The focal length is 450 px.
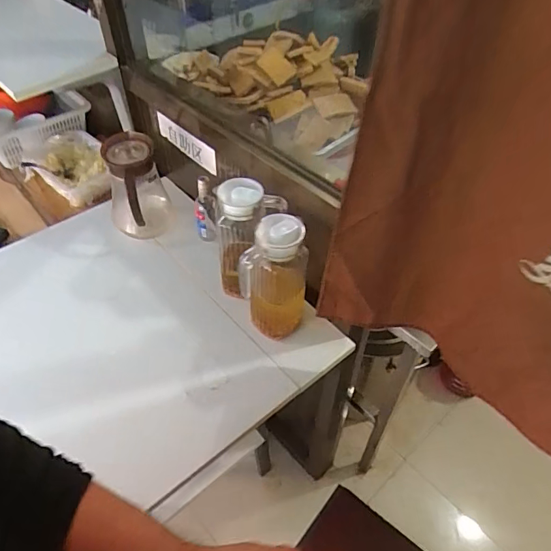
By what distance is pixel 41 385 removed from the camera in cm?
77.1

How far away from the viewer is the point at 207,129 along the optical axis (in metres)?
0.89

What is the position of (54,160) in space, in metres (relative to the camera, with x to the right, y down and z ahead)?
(-0.590, -0.308, 1.208)

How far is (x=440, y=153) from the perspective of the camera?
1.602 feet

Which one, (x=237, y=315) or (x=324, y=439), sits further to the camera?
(x=324, y=439)

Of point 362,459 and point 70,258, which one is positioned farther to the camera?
point 362,459

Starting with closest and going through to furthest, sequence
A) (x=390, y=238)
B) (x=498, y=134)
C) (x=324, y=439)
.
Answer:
1. (x=498, y=134)
2. (x=390, y=238)
3. (x=324, y=439)

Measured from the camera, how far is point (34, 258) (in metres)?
0.95

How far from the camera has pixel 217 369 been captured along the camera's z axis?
79.0cm

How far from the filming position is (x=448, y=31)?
14.96 inches

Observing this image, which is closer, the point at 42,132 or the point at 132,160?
the point at 132,160

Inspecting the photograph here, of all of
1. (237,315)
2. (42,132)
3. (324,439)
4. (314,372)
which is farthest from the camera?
(324,439)

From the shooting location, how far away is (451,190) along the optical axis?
511 mm

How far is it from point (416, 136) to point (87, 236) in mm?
753

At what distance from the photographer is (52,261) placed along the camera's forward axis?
946mm

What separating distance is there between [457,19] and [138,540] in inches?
20.70

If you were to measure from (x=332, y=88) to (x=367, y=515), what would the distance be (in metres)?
1.18

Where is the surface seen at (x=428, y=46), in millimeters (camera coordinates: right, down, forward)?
(132, -198, 391)

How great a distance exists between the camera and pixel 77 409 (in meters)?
0.74

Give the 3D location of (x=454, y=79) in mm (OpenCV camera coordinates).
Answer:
(168, -183, 424)

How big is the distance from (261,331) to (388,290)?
26.2 cm

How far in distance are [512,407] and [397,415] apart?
100.7 cm

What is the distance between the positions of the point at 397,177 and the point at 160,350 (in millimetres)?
521
